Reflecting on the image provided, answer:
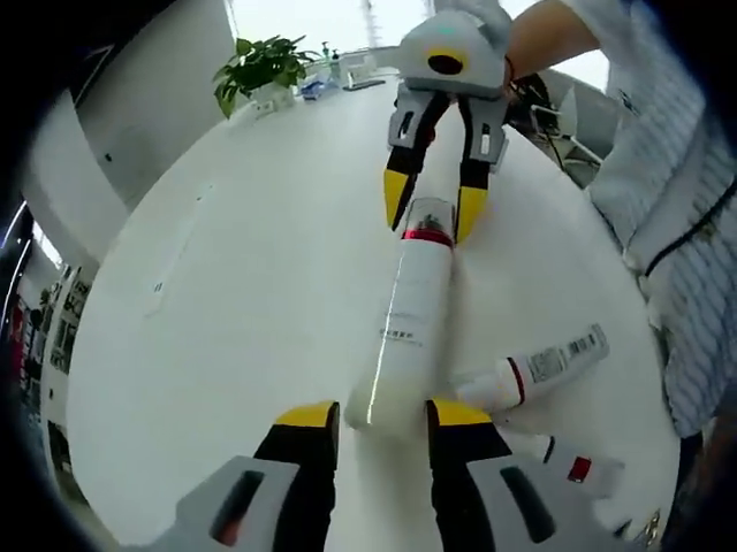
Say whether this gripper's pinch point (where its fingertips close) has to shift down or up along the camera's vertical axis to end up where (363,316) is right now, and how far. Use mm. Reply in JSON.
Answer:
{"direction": "up", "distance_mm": 32}

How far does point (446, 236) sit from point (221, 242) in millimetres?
260

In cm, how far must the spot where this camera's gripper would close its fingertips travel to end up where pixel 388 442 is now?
4.2

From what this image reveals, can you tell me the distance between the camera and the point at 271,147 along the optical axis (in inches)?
15.89

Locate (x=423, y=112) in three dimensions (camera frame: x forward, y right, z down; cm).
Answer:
(14.9, 3.4, -13.9)

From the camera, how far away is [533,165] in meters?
0.266

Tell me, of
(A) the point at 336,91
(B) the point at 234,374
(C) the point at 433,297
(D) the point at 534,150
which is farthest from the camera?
(A) the point at 336,91

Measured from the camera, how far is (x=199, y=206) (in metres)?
0.327

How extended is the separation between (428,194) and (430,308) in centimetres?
15.7

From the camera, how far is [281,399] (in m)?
0.148

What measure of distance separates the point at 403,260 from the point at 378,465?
0.427ft

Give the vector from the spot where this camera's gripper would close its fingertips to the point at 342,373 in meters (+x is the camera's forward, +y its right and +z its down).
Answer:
(0.031, -0.022, 0.005)

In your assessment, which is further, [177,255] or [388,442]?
[177,255]

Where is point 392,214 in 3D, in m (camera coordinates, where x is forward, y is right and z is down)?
(0.183, 0.010, -0.060)

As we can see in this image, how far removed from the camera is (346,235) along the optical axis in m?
0.223

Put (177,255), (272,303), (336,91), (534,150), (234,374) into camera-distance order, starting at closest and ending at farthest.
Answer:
(234,374)
(272,303)
(177,255)
(534,150)
(336,91)

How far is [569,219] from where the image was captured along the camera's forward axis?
0.670 feet

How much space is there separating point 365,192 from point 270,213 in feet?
0.390

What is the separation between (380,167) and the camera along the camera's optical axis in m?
0.283

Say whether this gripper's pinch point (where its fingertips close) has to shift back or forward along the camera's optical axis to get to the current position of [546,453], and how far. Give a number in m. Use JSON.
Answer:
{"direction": "back", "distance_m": 0.040}

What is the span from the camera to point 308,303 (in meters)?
0.188

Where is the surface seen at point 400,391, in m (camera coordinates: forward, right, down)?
(0.113, 0.010, 0.050)

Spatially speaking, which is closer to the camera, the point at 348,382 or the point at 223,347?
the point at 348,382

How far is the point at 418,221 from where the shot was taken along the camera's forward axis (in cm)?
17.0

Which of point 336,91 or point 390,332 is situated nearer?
point 390,332

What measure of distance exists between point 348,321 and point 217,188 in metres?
0.396

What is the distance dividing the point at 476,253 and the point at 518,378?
116 millimetres
